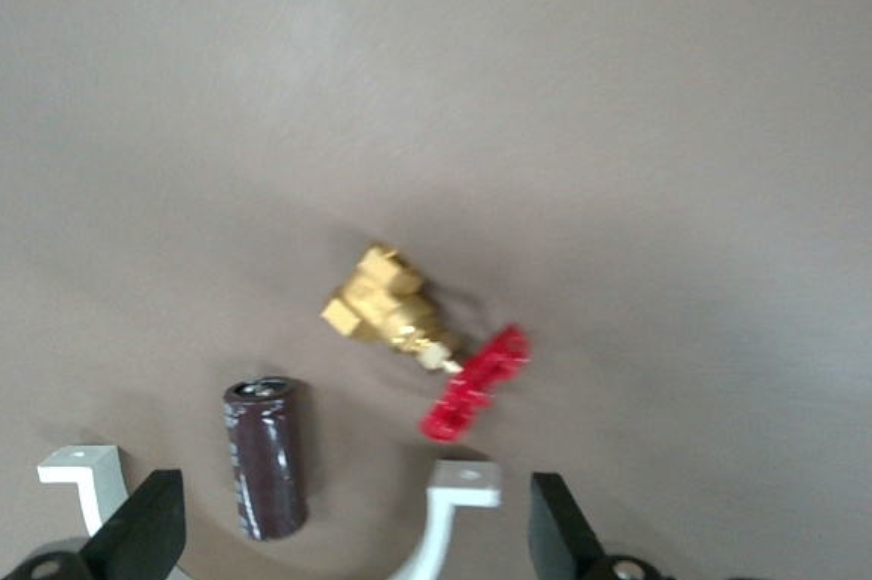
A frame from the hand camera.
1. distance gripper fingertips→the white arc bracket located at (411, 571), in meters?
0.099
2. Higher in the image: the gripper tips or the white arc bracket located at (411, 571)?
the gripper tips
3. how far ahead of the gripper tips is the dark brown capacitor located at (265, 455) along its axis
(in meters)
0.069
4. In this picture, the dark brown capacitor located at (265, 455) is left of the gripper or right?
left
